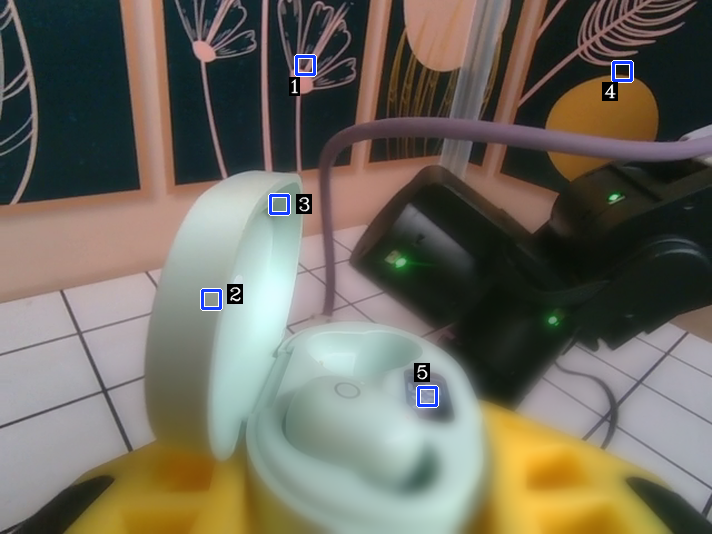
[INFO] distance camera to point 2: 5.3 cm
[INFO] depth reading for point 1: 63.1 cm
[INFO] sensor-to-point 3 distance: 9.2 cm
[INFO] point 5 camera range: 8.0 cm
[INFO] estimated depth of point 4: 68.4 cm
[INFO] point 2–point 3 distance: 4.2 cm
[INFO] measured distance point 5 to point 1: 64.1 cm
